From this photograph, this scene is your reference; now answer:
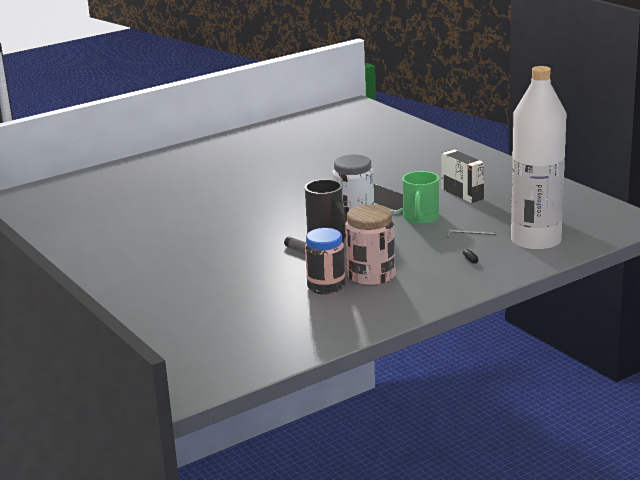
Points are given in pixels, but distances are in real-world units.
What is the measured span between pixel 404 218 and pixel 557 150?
0.340m

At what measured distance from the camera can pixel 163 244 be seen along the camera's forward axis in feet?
7.360

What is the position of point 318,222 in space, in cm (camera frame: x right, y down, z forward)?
(-0.3, -3.1, 216.7)

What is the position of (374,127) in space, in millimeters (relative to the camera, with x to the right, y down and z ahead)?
(121, -249, 2752)

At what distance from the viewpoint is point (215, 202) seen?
94.82 inches

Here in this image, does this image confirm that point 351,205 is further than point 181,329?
Yes

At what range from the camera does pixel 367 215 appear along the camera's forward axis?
6.654 ft

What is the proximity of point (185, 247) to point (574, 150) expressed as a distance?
131.5 centimetres

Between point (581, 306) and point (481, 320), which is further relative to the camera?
point (481, 320)

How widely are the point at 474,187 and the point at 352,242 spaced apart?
0.400 meters

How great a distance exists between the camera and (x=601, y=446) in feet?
9.908

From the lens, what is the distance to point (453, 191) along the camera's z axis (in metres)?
2.384

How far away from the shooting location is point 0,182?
251.2 centimetres

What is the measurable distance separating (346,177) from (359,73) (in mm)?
750

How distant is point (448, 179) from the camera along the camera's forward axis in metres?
2.387

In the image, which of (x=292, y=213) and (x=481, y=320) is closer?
(x=292, y=213)

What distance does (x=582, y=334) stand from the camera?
3.335m
